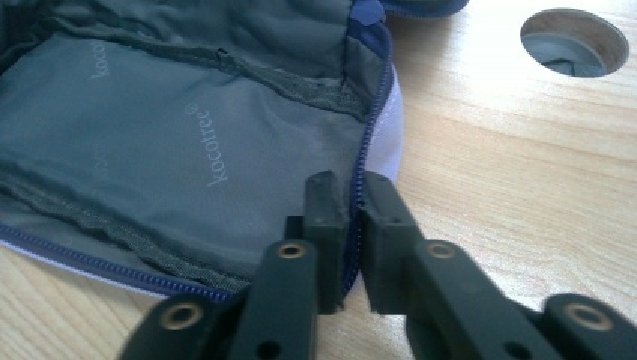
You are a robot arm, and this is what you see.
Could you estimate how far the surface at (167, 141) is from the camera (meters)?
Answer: Roughly 0.138 meters from the viewpoint.
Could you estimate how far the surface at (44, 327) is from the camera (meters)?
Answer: Roughly 0.121 meters from the viewpoint.
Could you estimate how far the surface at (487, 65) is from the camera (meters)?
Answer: Roughly 0.165 meters from the viewpoint.
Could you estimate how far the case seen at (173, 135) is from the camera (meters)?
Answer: Roughly 0.140 meters from the viewpoint.
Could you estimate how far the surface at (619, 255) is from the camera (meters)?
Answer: Roughly 0.119 meters from the viewpoint.
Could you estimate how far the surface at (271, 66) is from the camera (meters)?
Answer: Roughly 0.162 meters from the viewpoint.
